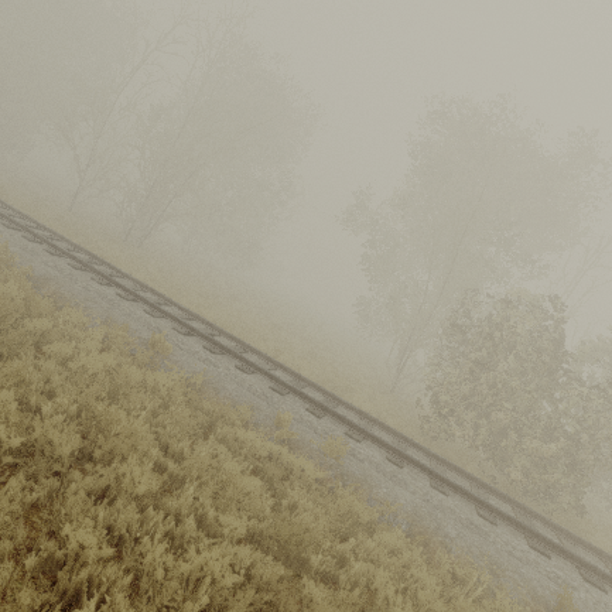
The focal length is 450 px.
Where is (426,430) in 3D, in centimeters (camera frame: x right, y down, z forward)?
(376, 393, 1470)

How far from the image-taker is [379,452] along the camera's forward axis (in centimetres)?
999

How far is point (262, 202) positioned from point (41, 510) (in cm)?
3048

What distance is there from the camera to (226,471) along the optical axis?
6737mm

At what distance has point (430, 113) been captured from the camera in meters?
27.0

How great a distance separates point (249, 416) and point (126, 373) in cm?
250

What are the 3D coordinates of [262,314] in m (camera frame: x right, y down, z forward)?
(-2.53, 0.46, 25.29)

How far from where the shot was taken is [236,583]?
4870mm

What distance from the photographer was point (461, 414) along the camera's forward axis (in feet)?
45.8

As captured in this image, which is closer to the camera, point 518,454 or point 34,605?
point 34,605

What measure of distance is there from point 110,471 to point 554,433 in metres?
12.6

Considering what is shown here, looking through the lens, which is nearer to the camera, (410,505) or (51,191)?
(410,505)

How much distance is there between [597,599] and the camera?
8295 millimetres

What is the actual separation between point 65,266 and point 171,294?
5.25 m

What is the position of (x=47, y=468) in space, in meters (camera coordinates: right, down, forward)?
(-3.02, 1.89, 5.18)

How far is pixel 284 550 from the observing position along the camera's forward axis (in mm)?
5692

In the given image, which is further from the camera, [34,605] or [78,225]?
[78,225]

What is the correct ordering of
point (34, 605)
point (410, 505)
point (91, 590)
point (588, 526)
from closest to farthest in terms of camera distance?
point (34, 605)
point (91, 590)
point (410, 505)
point (588, 526)

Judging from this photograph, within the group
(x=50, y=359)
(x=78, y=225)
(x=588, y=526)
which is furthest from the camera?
(x=78, y=225)

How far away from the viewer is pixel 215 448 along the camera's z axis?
7519mm

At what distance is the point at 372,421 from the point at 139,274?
10.7m

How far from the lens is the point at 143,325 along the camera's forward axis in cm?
1096
